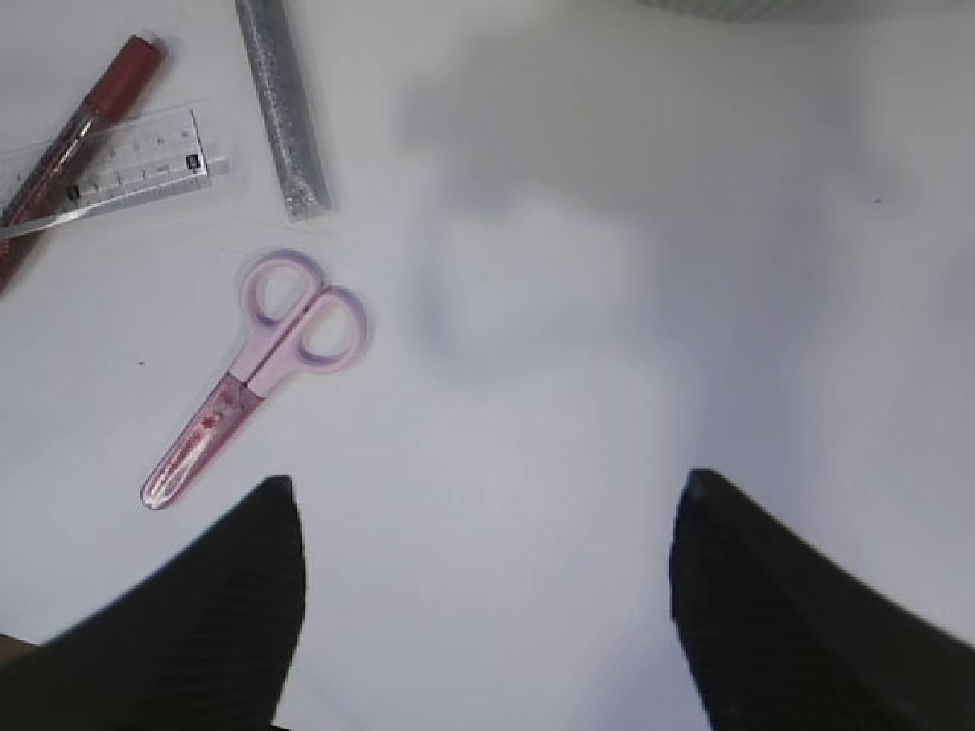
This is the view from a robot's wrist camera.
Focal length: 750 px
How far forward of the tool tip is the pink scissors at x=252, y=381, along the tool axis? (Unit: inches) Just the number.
6.7

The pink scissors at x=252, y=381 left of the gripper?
Yes

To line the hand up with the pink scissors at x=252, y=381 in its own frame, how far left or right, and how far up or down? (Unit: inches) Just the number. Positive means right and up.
[-3.5, -2.7]

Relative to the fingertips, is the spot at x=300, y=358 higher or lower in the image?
Higher

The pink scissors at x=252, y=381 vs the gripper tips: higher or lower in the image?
Higher

